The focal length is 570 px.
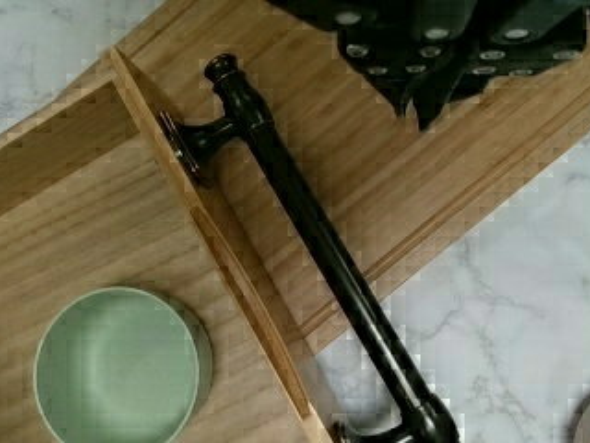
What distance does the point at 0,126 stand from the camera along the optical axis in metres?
0.485

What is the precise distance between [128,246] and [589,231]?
1.133ft

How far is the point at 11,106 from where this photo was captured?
486 mm

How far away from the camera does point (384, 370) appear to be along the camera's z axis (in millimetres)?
344

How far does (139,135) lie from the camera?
1.436 ft

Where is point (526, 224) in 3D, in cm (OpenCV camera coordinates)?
(17.5, 0.2, 42.9)

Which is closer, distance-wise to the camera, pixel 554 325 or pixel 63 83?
pixel 554 325

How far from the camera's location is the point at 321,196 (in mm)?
433

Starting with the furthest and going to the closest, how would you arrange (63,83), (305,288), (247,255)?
(63,83) → (305,288) → (247,255)

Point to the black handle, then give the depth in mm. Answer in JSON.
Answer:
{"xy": [319, 244], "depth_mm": 355}

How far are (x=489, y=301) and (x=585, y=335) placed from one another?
2.80 inches

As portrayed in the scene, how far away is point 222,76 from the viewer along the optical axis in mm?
374

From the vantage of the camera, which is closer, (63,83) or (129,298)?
(129,298)

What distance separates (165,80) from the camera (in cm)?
46.2

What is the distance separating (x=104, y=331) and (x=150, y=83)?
0.600ft

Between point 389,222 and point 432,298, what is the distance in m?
0.067

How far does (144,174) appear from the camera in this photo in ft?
1.427

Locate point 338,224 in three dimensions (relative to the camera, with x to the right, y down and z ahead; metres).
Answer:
(0.033, 0.002, 0.429)
